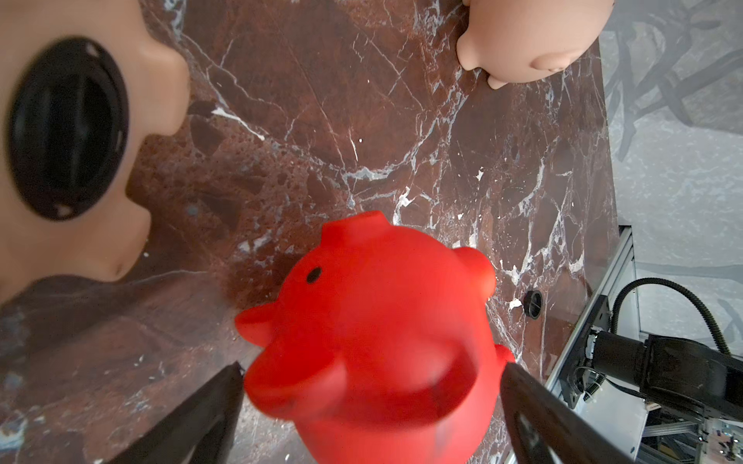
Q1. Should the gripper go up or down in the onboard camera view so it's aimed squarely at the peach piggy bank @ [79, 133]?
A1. Up

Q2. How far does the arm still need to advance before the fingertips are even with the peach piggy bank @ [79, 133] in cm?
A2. 1.0 cm

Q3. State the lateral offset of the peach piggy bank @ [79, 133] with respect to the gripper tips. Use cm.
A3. Left 7.7 cm

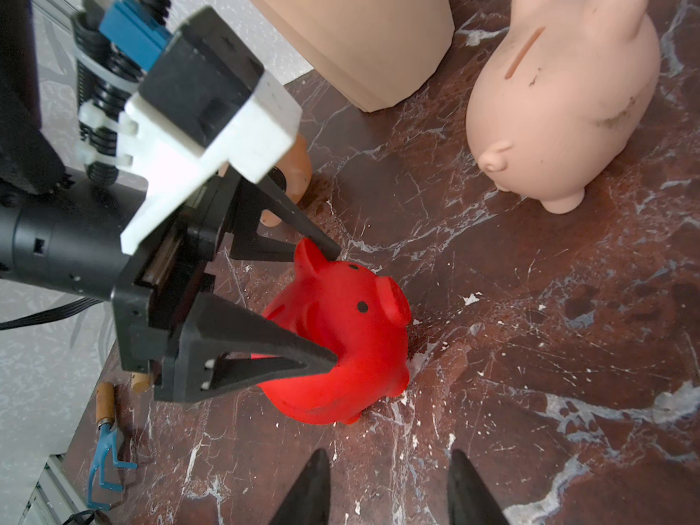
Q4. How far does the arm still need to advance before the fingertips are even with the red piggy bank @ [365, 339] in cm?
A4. 10.0 cm

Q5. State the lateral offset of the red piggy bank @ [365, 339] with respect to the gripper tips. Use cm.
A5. Left 1.4 cm

